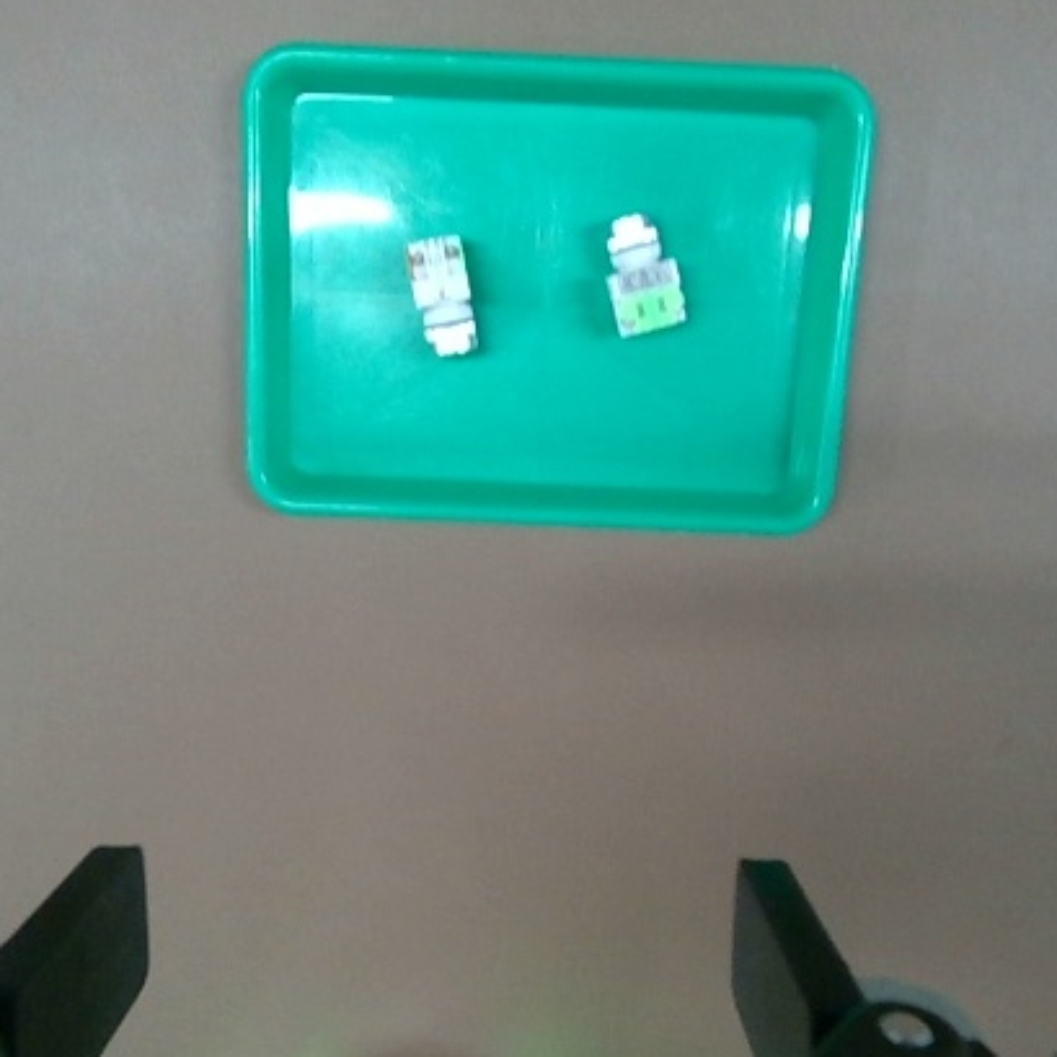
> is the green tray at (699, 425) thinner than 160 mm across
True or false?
false
